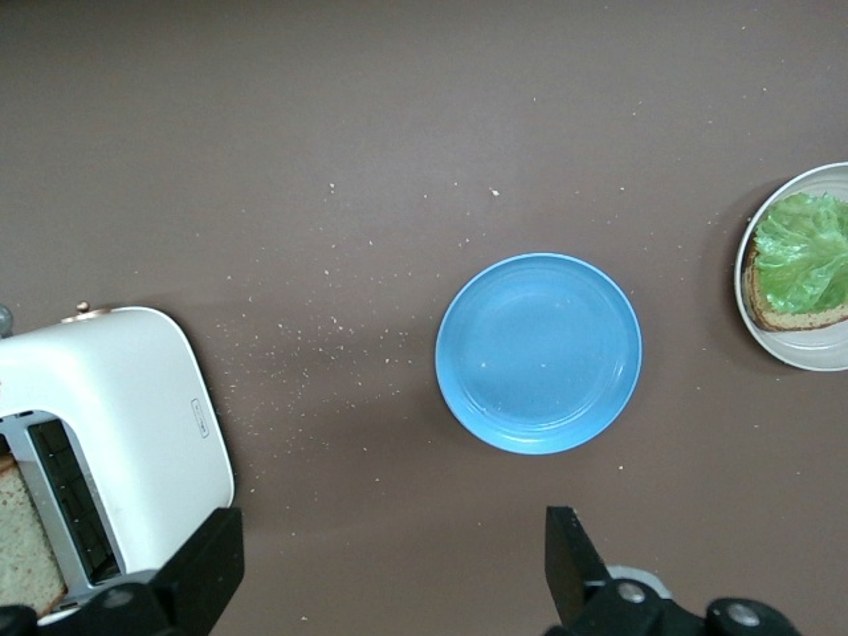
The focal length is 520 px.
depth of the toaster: 36.0 cm
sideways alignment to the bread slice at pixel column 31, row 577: left: 26.6 cm
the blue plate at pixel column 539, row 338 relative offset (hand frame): right: 11.9 cm, up: 1.7 cm, forward: 34.5 cm
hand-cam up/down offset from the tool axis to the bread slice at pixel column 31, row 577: down: 13.0 cm
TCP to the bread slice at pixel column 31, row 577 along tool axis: 17.9 cm
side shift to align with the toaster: left: 21.5 cm
